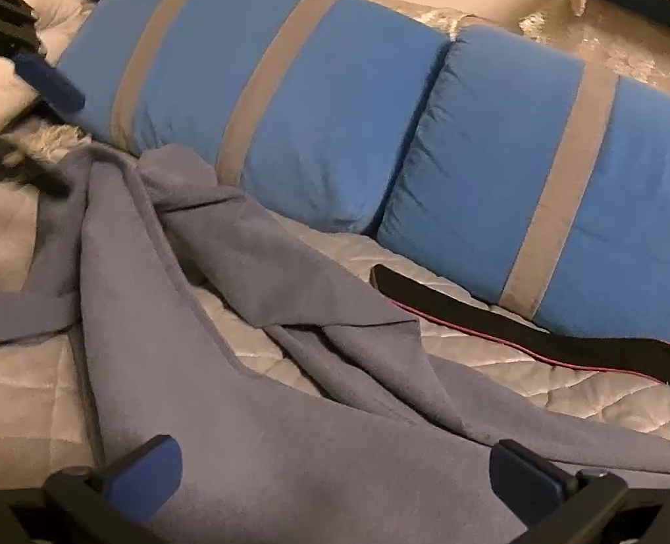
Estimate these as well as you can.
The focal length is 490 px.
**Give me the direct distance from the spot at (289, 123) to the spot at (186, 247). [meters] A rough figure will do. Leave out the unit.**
0.30

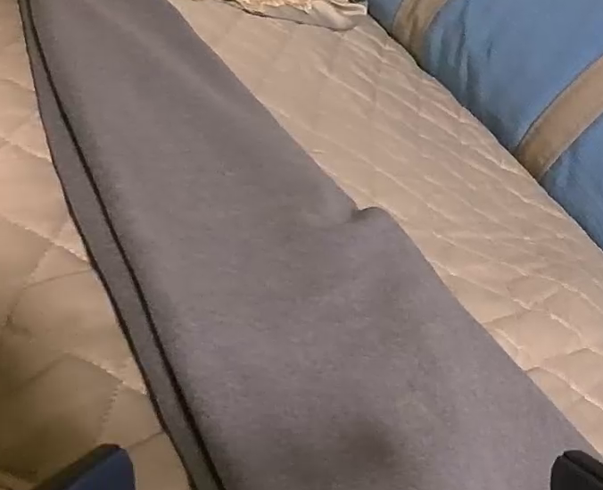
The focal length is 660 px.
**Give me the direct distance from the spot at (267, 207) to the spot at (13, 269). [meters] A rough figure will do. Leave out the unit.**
0.11

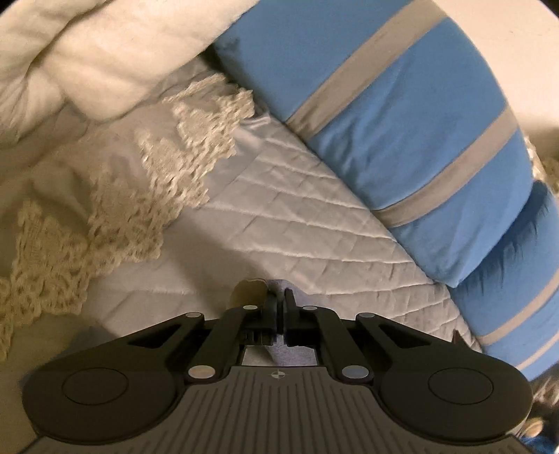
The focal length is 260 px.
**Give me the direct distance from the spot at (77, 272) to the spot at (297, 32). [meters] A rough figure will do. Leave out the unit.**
0.37

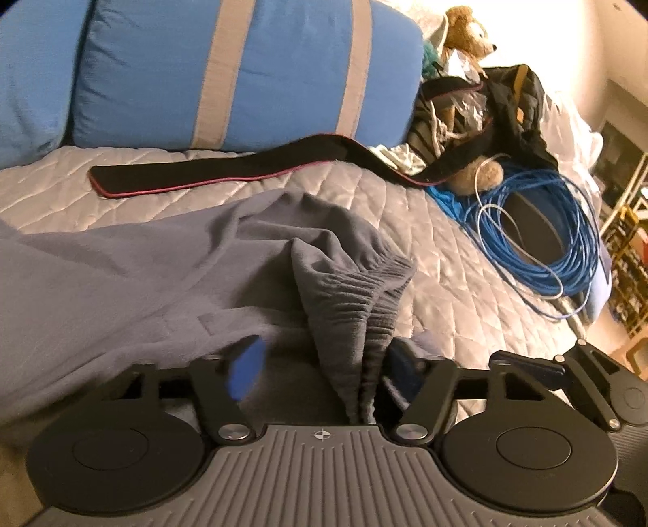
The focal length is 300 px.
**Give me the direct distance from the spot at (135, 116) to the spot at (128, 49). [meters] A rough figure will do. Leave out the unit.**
0.09

